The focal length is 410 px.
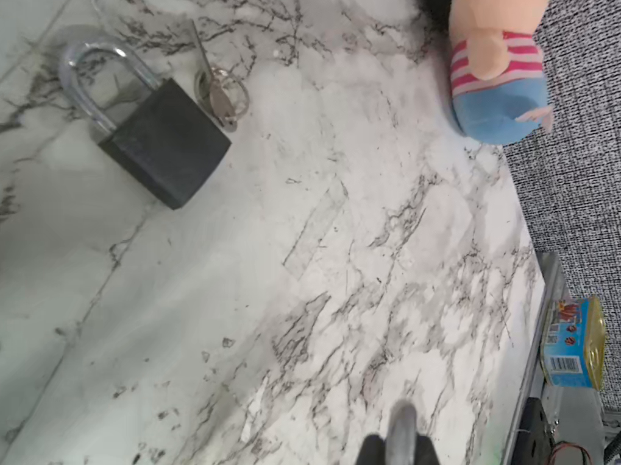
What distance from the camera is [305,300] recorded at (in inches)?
7.50

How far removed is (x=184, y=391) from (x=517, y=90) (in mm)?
272

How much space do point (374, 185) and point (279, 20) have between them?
3.69 inches

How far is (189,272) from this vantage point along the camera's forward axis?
0.513 ft

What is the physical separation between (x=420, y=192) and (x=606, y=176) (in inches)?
11.65

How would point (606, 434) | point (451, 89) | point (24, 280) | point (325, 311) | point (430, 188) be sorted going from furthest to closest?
point (606, 434), point (451, 89), point (430, 188), point (325, 311), point (24, 280)

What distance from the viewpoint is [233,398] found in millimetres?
161

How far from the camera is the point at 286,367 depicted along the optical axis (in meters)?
0.18

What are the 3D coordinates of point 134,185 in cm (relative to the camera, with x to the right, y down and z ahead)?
(-5.5, -1.4, 14.8)

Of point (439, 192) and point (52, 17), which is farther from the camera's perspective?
point (439, 192)

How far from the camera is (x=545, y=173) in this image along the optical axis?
1.471ft

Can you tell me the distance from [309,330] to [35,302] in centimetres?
9.8

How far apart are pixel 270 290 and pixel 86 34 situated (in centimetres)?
10.3

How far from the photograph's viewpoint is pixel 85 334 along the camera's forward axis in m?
0.13

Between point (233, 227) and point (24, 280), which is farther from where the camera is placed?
point (233, 227)

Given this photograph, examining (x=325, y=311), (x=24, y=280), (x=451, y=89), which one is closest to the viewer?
(x=24, y=280)

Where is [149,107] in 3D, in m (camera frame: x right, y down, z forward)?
(-0.049, -0.037, 0.143)

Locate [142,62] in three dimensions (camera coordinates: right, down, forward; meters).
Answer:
(-0.055, -0.054, 0.154)

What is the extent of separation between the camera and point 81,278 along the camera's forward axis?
0.14m

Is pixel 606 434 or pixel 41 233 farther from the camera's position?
pixel 606 434

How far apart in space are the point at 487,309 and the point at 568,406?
226 mm

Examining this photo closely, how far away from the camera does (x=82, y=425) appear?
0.13 m

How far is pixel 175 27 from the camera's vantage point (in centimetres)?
16.6
